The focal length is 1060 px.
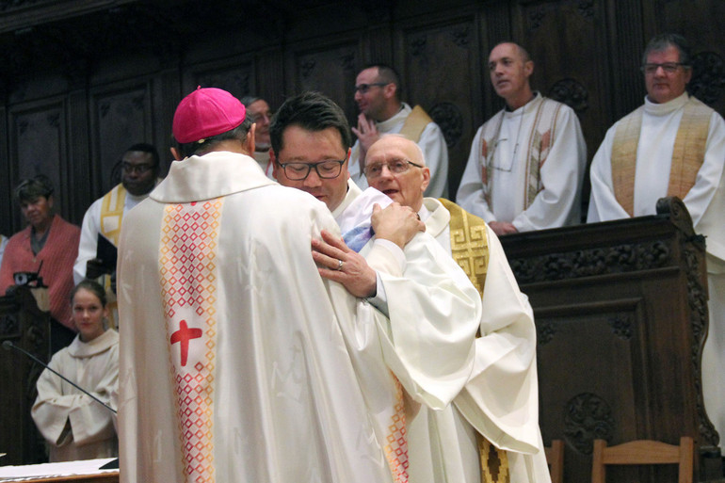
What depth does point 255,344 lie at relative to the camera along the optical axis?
9.27ft

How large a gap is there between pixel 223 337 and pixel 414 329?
561mm

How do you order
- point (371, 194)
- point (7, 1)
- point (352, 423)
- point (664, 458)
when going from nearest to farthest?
1. point (352, 423)
2. point (371, 194)
3. point (664, 458)
4. point (7, 1)

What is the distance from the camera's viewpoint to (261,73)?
935 centimetres

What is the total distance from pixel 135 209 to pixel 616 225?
3.41m

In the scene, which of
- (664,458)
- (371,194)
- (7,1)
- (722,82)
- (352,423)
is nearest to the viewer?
(352,423)

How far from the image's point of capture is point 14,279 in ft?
27.2

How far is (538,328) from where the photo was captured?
19.6ft

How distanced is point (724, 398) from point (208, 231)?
4.22 meters

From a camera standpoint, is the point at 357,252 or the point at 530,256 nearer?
the point at 357,252

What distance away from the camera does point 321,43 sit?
361 inches

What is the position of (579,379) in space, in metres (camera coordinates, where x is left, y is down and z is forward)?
(-1.19, 0.76, 5.81)

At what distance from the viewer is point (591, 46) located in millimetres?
8102

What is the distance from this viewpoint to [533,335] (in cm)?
393

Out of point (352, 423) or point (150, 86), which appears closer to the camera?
point (352, 423)

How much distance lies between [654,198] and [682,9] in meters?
1.69

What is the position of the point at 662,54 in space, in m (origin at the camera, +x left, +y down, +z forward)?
(-1.97, -1.23, 6.97)

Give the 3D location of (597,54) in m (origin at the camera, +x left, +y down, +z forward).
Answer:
(-1.78, -1.42, 8.06)

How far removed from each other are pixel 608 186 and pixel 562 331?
5.22 feet

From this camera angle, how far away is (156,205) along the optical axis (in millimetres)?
3102

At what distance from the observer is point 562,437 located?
19.2 feet

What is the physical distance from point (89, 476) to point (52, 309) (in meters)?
4.80

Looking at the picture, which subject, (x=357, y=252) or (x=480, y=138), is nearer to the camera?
(x=357, y=252)
